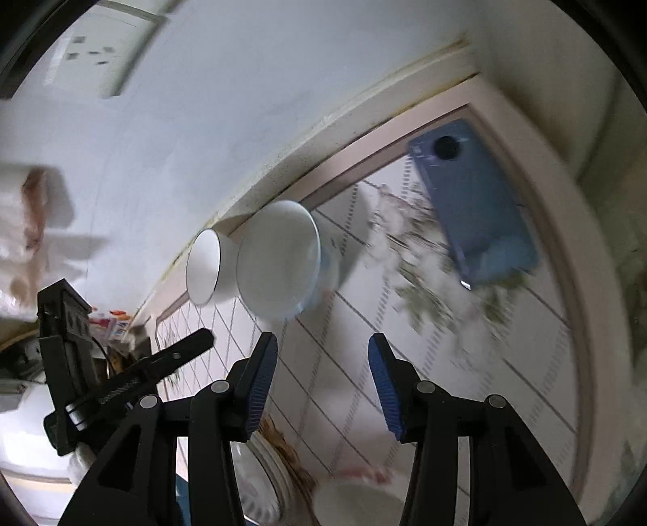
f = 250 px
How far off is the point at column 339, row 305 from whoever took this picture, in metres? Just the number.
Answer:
0.261
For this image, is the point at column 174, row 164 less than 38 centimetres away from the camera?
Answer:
Yes.
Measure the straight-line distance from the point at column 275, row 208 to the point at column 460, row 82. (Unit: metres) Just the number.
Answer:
0.264
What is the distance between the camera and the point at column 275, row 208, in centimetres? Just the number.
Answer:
24.2
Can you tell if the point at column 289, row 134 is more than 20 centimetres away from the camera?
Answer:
Yes.
